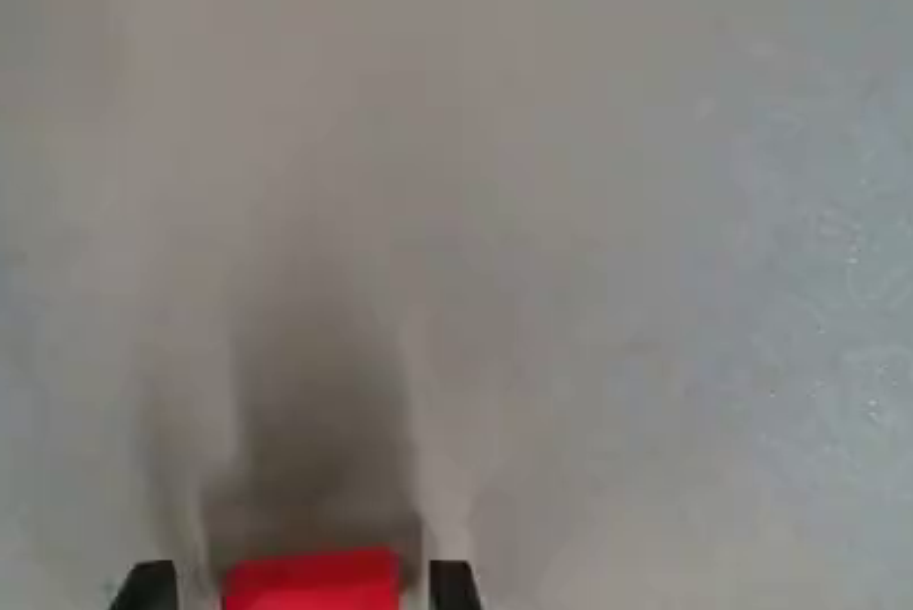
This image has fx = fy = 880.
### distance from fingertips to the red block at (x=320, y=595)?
0.3 centimeters

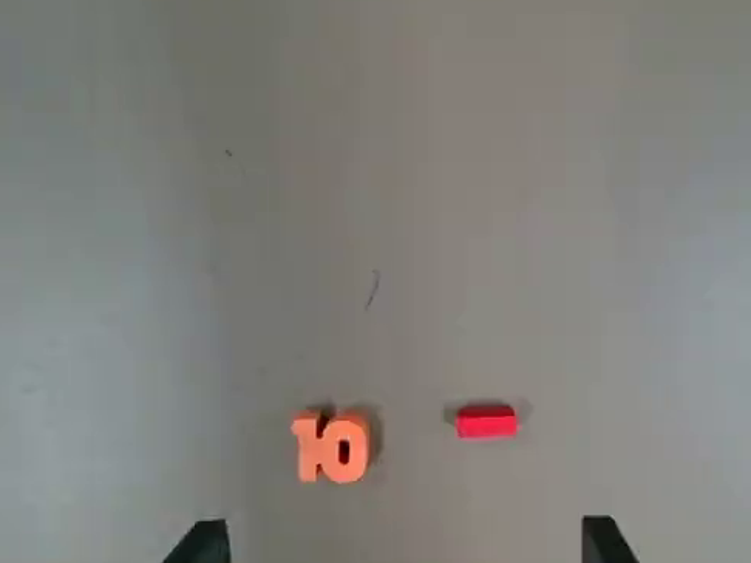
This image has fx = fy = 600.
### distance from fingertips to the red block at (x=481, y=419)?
16.5 centimeters

